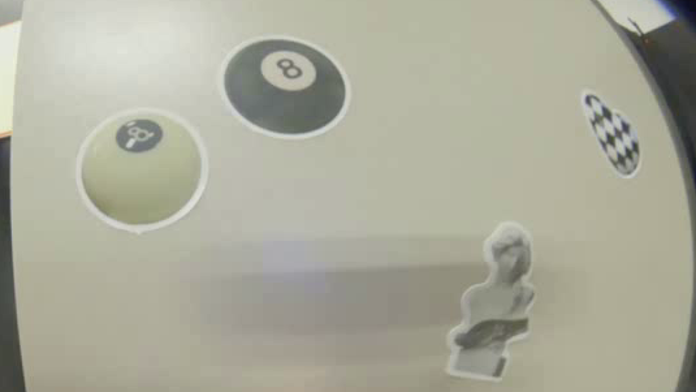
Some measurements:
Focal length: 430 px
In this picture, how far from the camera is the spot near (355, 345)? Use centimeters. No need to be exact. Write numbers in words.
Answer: thirteen centimetres
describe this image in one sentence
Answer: A wide-angle, slightly blurry view of a pale, smooth surface with four stickers on it: two round ball designs, a bust-like figure and a black-and-white checkered shape.
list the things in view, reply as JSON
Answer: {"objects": ["pale smooth surface", "black 8-ball sticker", "pale round ball sticker with a dark circle", "grey bust-like figure sticker", "black-and-white checkered sticker"]}
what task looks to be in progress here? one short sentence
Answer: No clear task is visible; the camera is just facing a pale surface with stickers on it.
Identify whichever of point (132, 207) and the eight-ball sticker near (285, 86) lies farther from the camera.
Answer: the eight-ball sticker near (285, 86)
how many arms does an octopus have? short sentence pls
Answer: An octopus has eight arms.
